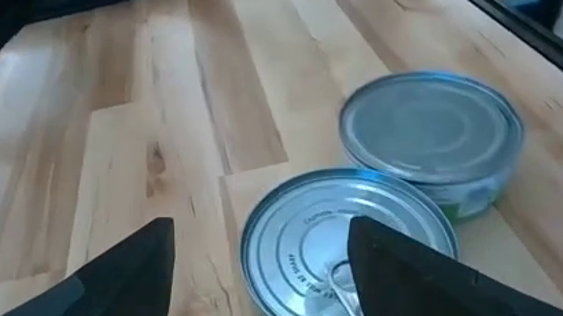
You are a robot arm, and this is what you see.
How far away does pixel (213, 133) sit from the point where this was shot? 0.295 metres
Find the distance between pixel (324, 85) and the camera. 0.320 metres
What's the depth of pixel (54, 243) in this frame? 0.238 metres
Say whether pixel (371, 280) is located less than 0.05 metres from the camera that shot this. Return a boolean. False
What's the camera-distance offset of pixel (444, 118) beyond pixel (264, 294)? 0.059 metres
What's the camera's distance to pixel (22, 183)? 0.278 metres
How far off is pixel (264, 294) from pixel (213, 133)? 0.144 metres
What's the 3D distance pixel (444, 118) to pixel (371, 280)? 0.159 metres
